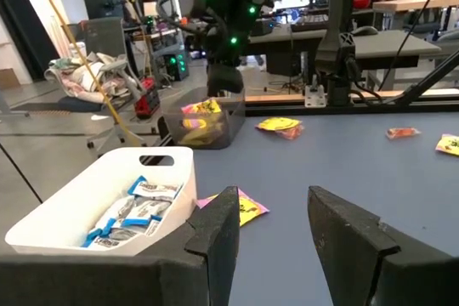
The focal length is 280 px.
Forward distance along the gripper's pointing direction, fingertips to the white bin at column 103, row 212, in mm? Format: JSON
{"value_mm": 237}
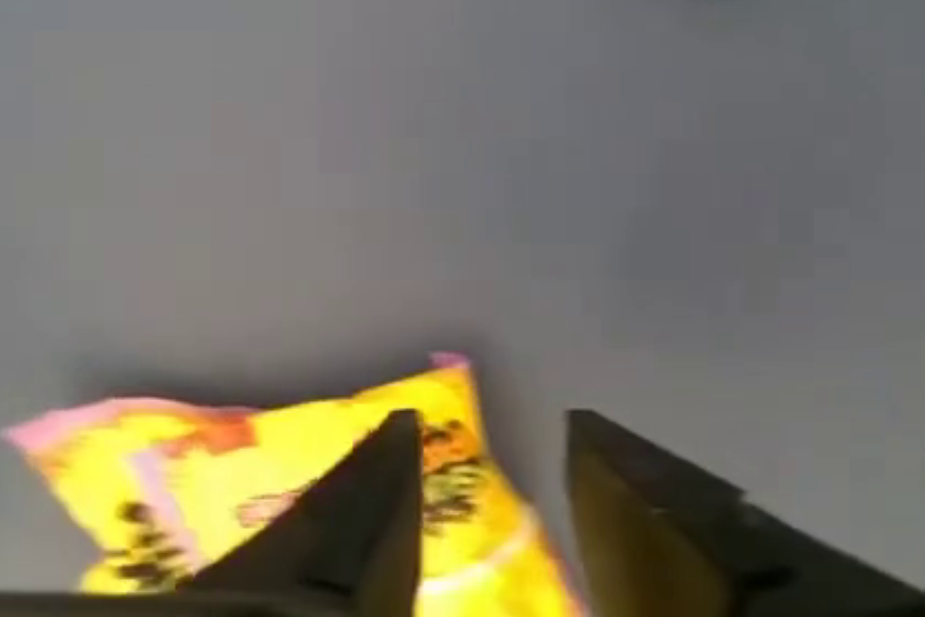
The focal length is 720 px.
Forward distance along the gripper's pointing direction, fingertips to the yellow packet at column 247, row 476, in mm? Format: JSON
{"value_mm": 17}
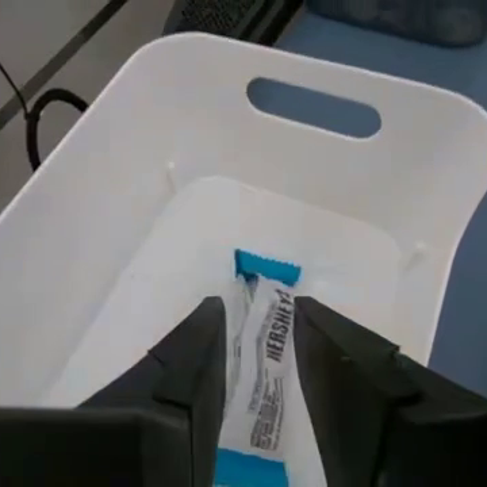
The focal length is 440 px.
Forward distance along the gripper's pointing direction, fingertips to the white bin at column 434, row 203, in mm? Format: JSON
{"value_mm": 67}
